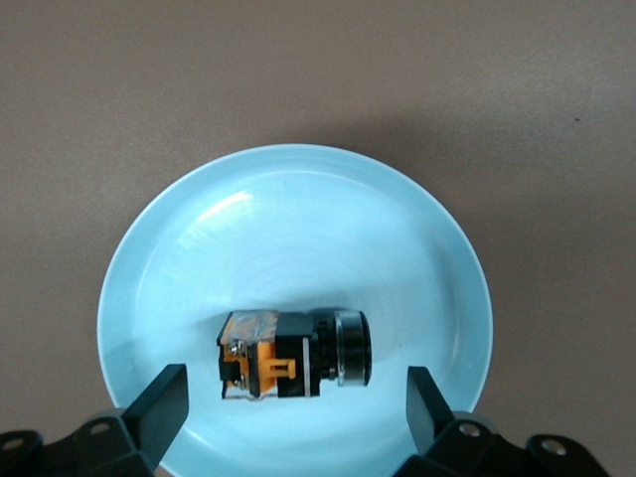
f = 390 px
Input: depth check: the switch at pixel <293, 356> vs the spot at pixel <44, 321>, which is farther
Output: Out of the switch at pixel <293, 356> and the spot at pixel <44, 321>, the one further from the camera is the spot at pixel <44, 321>.
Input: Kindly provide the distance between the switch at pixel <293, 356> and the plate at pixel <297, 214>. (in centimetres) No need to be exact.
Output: In the real scene, the switch at pixel <293, 356> and the plate at pixel <297, 214> are separated by 6 centimetres, point to point.
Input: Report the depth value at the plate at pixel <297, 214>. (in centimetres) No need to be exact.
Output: The picture puts the plate at pixel <297, 214> at a depth of 18 centimetres.
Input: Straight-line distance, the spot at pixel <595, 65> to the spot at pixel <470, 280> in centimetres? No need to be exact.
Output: The actual distance between the spot at pixel <595, 65> and the spot at pixel <470, 280> is close to 12 centimetres.
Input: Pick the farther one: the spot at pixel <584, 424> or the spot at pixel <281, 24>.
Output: Ranking the spot at pixel <584, 424> and the spot at pixel <281, 24> by depth, the farther comes out as the spot at pixel <584, 424>.
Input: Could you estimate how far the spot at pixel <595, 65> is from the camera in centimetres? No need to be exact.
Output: Looking through the camera, the spot at pixel <595, 65> is about 18 centimetres away.
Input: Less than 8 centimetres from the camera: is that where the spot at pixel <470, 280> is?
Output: no
